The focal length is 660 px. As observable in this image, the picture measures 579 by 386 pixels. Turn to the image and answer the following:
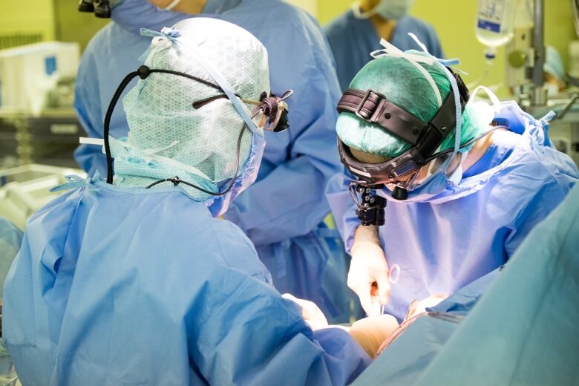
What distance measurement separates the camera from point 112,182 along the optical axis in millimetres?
1294

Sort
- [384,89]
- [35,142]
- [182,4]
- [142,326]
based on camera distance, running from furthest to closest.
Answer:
[35,142], [182,4], [384,89], [142,326]

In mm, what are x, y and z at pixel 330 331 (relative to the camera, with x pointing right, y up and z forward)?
(77, -258, 1224)

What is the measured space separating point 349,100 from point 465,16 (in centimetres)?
319

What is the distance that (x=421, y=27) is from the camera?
9.86 ft

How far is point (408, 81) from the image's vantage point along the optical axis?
1.33m

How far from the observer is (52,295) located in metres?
1.13

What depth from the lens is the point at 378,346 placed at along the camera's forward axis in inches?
52.6

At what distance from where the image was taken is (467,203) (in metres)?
1.50

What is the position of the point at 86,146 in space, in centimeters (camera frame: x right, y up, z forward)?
(-66, 15, 214)

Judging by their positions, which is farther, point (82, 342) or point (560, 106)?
point (560, 106)

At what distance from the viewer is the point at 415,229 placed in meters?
1.62

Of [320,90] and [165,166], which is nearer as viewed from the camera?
[165,166]

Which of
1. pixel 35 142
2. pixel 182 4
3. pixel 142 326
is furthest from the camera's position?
pixel 35 142

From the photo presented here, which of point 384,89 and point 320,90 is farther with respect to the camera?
point 320,90

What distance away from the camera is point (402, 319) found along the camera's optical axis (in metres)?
1.64

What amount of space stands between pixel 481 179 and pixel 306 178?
24.1 inches

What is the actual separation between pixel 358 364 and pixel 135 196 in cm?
51

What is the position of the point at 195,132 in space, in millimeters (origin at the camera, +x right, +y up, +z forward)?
(-178, 114, 1242)

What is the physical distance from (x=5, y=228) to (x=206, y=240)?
2.65 ft

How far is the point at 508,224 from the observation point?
1.40 metres

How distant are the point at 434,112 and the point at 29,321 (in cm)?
86

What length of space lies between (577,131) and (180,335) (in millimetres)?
1564
